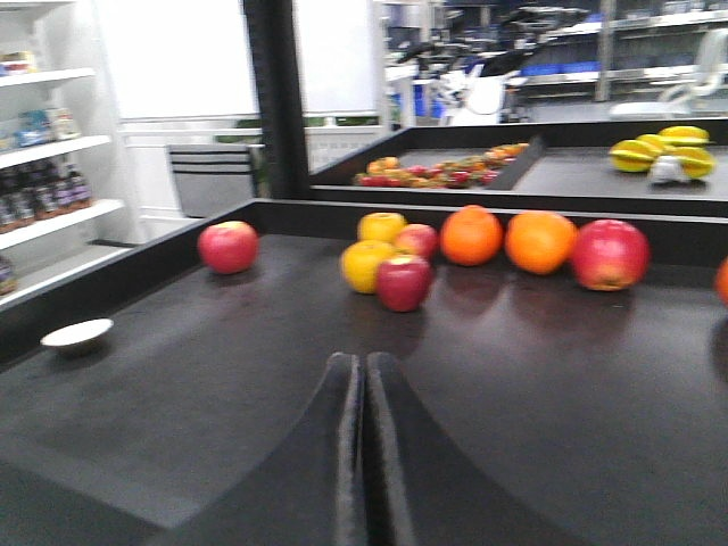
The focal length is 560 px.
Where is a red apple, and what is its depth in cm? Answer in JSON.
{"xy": [610, 255], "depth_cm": 74.4}
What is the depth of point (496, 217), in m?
0.943
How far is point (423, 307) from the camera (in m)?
0.793
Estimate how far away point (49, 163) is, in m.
2.662
